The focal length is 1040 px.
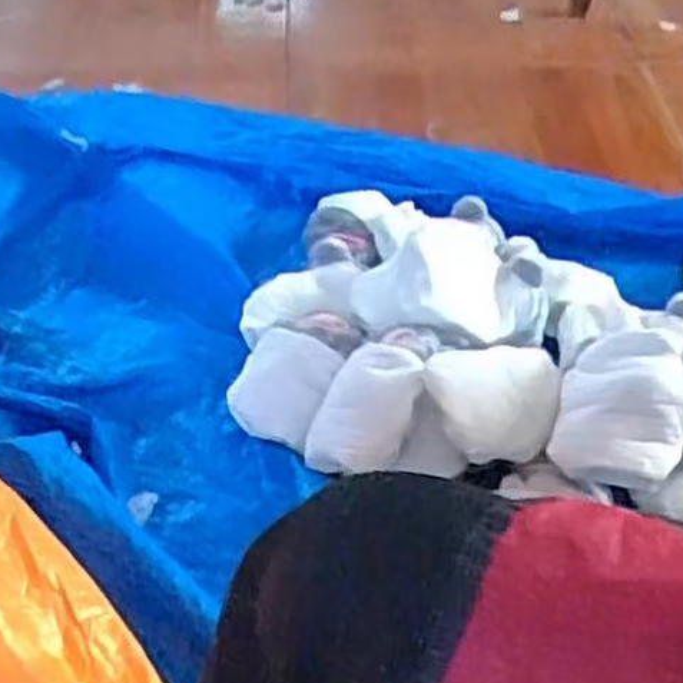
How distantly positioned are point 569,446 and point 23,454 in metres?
0.519

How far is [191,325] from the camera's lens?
1.239m

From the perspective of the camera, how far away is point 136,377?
1.181 metres

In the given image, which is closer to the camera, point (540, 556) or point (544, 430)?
point (540, 556)

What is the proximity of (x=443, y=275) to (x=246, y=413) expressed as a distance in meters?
0.249

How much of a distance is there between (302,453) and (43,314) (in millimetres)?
385

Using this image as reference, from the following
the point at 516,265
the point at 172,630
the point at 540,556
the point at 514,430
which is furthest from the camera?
the point at 516,265

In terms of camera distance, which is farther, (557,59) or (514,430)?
(557,59)

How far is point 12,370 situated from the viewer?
1158mm

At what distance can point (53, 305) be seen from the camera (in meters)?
1.234

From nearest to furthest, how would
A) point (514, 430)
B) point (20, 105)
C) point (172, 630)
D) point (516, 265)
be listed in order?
point (172, 630)
point (514, 430)
point (516, 265)
point (20, 105)

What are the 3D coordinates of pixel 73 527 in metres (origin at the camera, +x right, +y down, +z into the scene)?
(-0.245, 0.171, 0.935)

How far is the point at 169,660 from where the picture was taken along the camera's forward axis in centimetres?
88.6

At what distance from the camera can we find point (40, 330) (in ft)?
3.968

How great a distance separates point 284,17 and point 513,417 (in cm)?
118.2

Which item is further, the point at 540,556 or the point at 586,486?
the point at 586,486

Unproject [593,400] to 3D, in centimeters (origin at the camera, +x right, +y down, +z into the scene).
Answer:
(23.6, 5.5, 98.6)

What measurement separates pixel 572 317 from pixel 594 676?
31.69 inches

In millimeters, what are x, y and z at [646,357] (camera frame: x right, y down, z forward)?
(283, 15, 984)

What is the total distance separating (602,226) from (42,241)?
702 mm

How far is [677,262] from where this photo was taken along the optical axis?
128.8 centimetres

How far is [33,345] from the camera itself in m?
1.193

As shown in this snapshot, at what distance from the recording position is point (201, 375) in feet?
3.909
